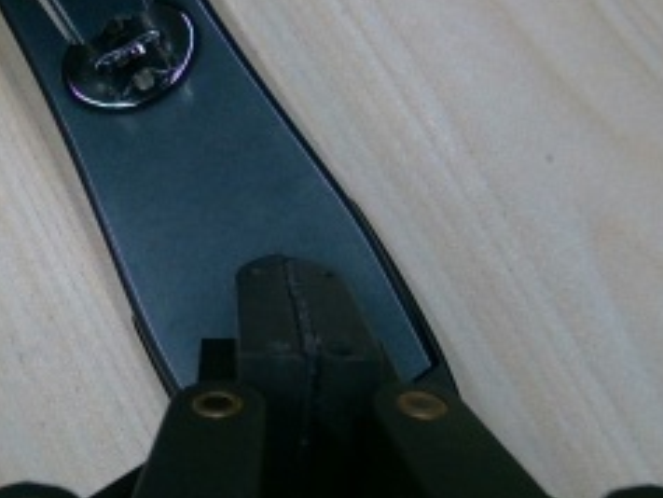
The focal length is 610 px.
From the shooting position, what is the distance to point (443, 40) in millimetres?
141

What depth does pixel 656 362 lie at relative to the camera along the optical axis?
13.1 centimetres

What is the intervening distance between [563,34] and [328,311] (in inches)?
3.66

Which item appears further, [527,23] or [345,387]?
[527,23]

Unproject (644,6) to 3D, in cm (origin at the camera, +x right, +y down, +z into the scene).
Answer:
(6.6, -5.2, 14.6)

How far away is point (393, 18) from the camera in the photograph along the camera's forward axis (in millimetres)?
142

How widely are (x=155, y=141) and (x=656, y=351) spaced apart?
10.8cm

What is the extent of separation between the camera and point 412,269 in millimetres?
131

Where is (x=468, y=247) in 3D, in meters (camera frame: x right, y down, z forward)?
(0.028, 0.000, 0.133)

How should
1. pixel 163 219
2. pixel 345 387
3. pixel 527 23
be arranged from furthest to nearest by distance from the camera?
1. pixel 527 23
2. pixel 163 219
3. pixel 345 387

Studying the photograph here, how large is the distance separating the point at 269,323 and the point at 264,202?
0.04 m

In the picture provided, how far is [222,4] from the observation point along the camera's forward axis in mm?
140

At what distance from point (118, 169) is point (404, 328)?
0.06 m

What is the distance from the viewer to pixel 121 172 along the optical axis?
0.12 metres

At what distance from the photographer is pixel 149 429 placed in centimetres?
12.0

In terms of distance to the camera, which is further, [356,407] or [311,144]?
[311,144]

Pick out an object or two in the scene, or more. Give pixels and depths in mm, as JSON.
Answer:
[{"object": "shiny metal anvil plate", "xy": [121, 54], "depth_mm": 119}]

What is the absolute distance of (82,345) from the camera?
4.82 inches
